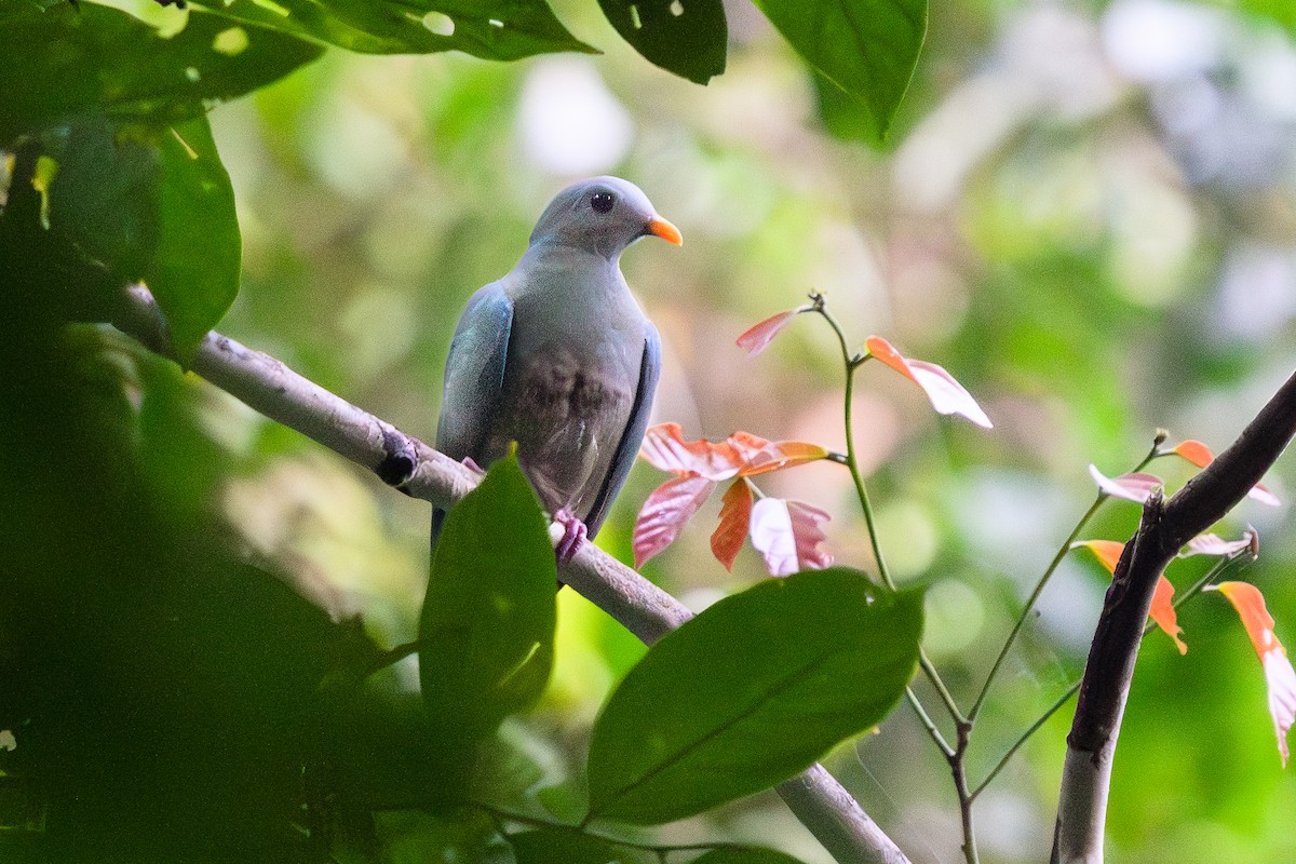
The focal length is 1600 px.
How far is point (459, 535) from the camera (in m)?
0.410
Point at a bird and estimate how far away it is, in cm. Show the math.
Location: (562, 358)
Opposite edges: (558, 559), (601, 176)
Span in the image = sqrt((601 - 558)^2 + (559 - 176)^2) = 385 px
Actual span ≈ 20.0 cm
Depth = focal length * actual span / span in the image = 1600 * 20.0 / 385 = 83.1 cm
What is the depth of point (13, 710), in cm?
35.0
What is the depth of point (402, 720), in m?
0.386
